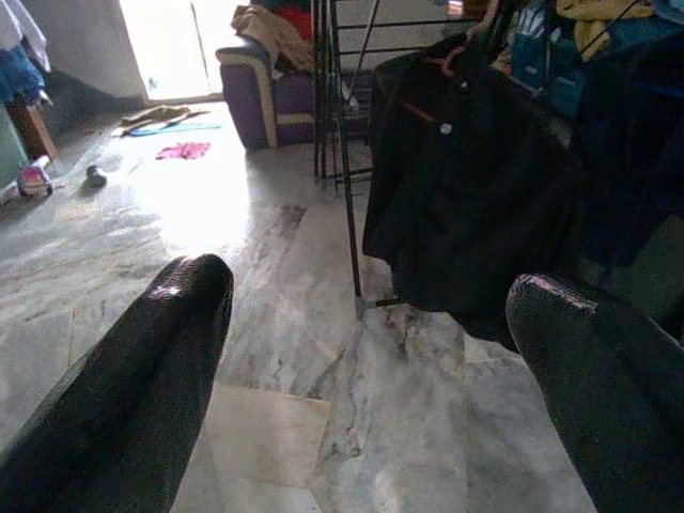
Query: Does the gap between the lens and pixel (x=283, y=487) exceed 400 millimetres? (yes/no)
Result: Yes.
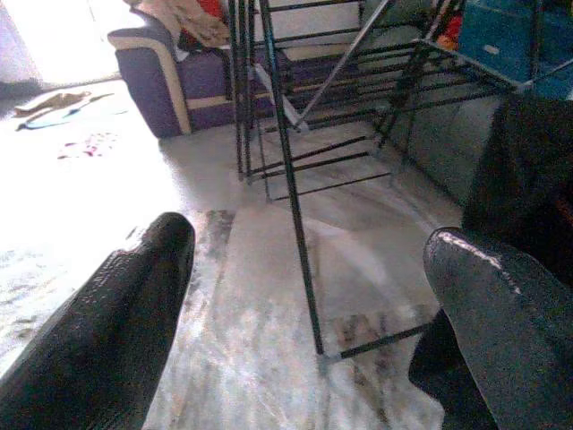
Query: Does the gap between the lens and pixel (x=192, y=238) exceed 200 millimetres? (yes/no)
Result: No.
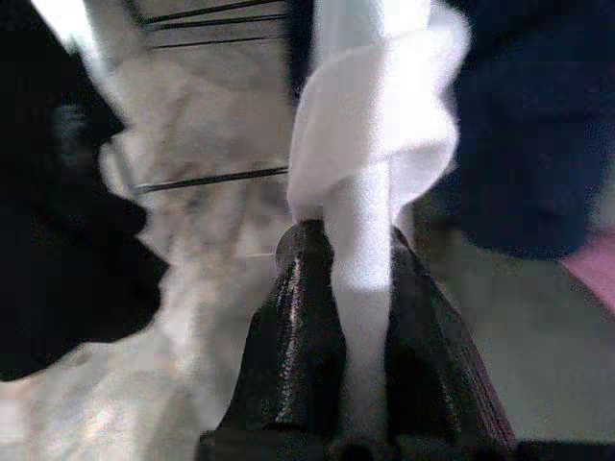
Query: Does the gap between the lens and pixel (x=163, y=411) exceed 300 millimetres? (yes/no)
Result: Yes.
